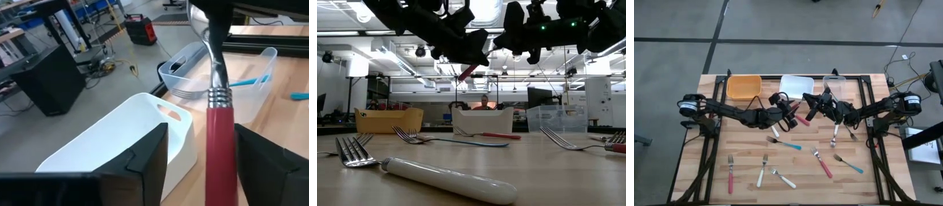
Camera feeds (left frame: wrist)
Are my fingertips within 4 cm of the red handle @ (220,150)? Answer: Yes
